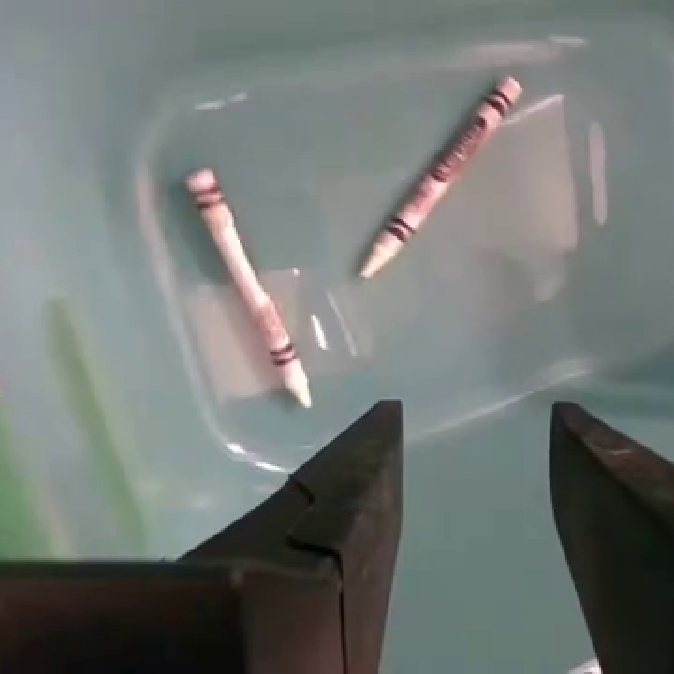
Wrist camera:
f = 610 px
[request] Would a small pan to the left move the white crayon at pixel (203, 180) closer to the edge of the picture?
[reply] No.
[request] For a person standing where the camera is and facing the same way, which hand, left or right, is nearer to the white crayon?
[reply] Left.
